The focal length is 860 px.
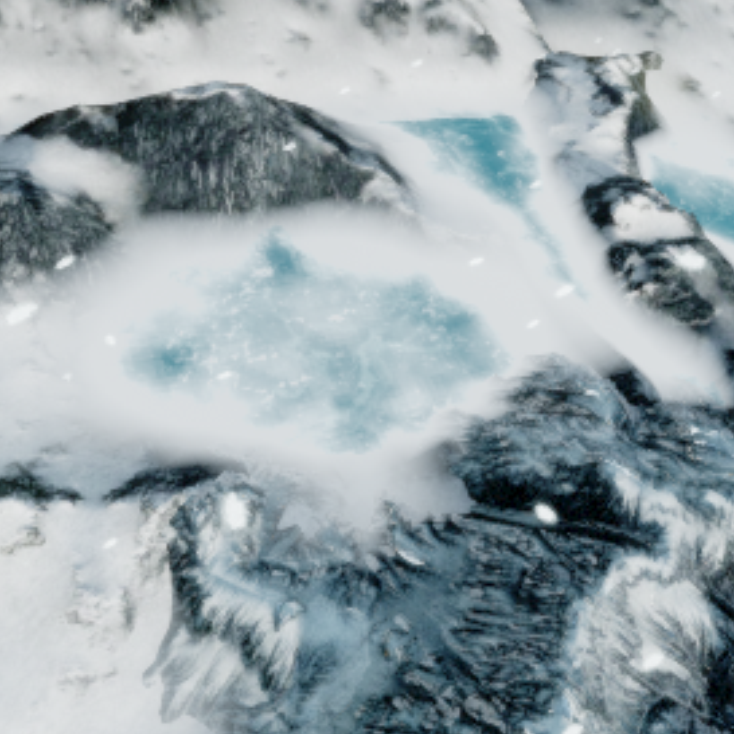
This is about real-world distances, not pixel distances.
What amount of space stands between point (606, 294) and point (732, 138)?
2.99m

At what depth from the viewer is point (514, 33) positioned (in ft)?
25.7

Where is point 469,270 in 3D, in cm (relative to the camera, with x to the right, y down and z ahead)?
(71, -68, 585)

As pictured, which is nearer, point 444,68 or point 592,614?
point 592,614

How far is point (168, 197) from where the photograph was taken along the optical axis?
18.2 ft

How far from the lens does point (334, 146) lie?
597 centimetres

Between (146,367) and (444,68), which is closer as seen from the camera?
(146,367)

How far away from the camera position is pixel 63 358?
4.89m

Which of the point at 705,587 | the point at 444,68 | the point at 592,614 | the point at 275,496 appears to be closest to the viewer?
the point at 592,614

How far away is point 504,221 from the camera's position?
6263 mm

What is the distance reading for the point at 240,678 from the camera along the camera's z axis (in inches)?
150

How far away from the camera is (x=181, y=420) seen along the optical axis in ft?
15.8

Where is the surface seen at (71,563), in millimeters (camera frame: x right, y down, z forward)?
(-1148, 732, 3992)

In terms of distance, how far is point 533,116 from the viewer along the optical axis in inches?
284

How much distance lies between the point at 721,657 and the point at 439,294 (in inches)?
110

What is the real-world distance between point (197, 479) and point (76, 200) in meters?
2.00

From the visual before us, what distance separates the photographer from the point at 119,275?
17.4 ft

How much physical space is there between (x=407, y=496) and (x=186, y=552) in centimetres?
107

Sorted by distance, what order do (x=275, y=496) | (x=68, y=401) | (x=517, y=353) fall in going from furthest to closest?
(x=517, y=353) → (x=68, y=401) → (x=275, y=496)

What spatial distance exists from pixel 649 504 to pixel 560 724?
1.20 m

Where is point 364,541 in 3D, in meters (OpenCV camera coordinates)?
(0.03, 0.76, 4.31)

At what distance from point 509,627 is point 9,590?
1978mm

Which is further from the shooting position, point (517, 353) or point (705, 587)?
point (517, 353)
